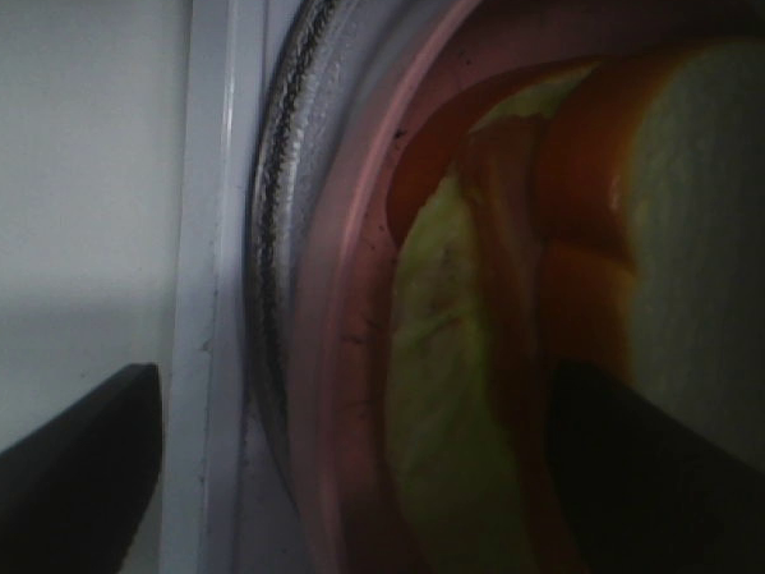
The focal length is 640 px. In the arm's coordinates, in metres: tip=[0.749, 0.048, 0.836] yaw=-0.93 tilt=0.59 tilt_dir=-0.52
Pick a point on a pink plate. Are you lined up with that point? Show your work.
Pink plate: pixel (339, 343)
Where the gripper would land: (290, 366)
Error right in the picture ≈ -0.006 m (as if seen from straight overhead; perspective puts the point's pixel right of the landing spot)
Error up in the picture ≈ 0.014 m
Picture right, in the arm's axes = (cos(yaw), sin(yaw)) = (cos(-0.93), sin(-0.93)) = (0.598, -0.802)
Picture up, in the arm's axes = (-sin(yaw), cos(yaw)) = (0.802, 0.598)
Move = error right * picture right + error up * picture up = -0.006 * (0.598, -0.802) + 0.014 * (0.802, 0.598) = (0.008, 0.013) m
New position = tip + move = (0.749, 0.048) + (0.008, 0.013) = (0.757, 0.061) m
Distance to move = sqrt(0.008^2 + 0.013^2) = 0.015 m
Lined up (within 0.02 m)? 0.015 < 0.02, so yes
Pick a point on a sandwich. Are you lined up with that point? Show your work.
Sandwich: pixel (524, 256)
Where the gripper would land: (290, 366)
Error right in the picture ≈ 0.045 m
Error up in the picture ≈ 0.025 m
Picture right, in the arm's axes = (cos(yaw), sin(yaw)) = (cos(-0.93), sin(-0.93)) = (0.598, -0.802)
Picture up, in the arm's axes = (-sin(yaw), cos(yaw)) = (0.802, 0.598)
Move = error right * picture right + error up * picture up = 0.045 * (0.598, -0.802) + 0.025 * (0.802, 0.598) = (0.047, -0.021) m
New position = tip + move = (0.749, 0.048) + (0.047, -0.021) = (0.796, 0.027) m
Distance to move = sqrt(0.047^2 + (-0.021)^2) = 0.051 m
Lined up (within 0.02 m)? 0.051 >= 0.02, so no
